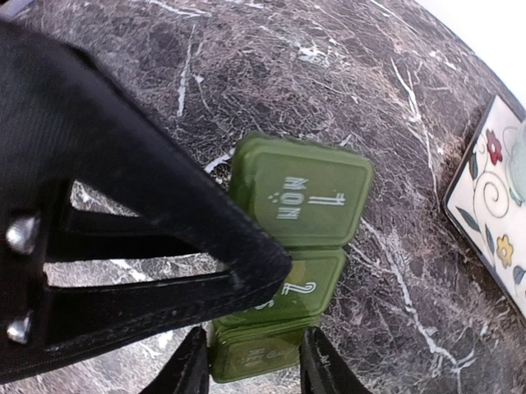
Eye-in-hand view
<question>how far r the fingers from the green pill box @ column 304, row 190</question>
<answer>59 millimetres</answer>
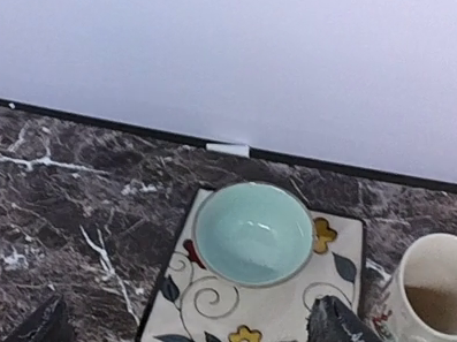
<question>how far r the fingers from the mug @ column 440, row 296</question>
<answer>308 millimetres</answer>
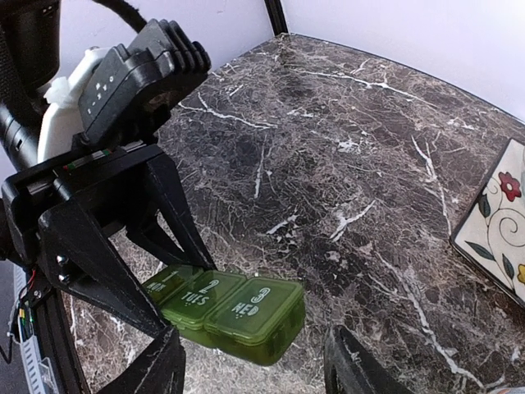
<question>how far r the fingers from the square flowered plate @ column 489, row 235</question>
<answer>277 millimetres</answer>
